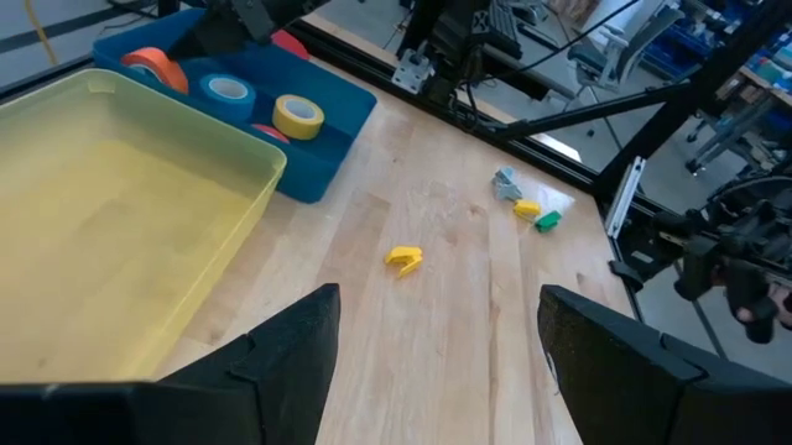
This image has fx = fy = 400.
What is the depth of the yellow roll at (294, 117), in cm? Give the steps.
True size ≈ 5.8 cm
Edge pixels: (273, 110), (320, 125)
Size in pixels = sqrt((320 - 273)^2 + (125 - 110)^2) = 49 px
Depth = focal length * true size / size in pixels = 400 * 5.8 / 49 = 47.3 cm
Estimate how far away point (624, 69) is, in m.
3.352
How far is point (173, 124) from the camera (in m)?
0.374
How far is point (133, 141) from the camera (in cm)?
38.6
